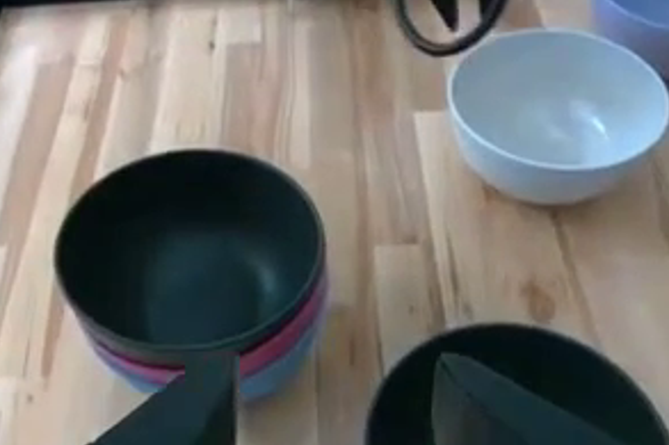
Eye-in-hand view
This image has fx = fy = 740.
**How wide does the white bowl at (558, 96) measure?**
14.7 cm

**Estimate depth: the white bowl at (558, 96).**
58.1 cm

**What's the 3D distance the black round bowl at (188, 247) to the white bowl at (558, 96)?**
31.7 cm

